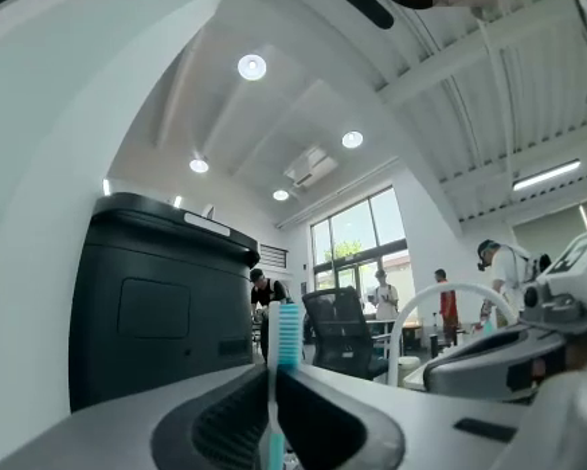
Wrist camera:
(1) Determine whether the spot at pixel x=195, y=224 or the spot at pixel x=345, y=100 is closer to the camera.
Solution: Should be the spot at pixel x=195, y=224.
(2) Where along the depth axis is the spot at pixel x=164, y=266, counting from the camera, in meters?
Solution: Maybe 0.39 meters.
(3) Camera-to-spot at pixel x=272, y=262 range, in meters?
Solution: 7.12 meters or so.
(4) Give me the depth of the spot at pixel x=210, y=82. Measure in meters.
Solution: 4.01 meters.
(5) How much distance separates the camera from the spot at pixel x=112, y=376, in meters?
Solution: 0.23 meters, roughly.
